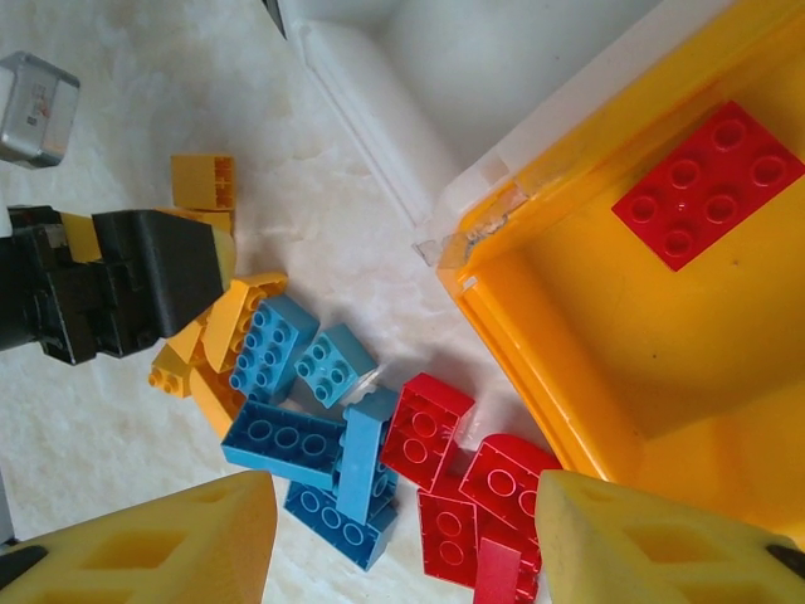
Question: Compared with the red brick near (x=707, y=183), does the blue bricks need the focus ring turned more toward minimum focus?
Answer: no

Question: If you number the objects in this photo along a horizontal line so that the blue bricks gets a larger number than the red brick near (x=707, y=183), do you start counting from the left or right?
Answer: right

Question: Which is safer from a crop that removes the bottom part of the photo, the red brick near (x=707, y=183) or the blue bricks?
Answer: the red brick

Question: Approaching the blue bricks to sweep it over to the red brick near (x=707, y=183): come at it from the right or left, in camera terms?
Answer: left

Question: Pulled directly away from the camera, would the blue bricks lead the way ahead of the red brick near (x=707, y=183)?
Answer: yes

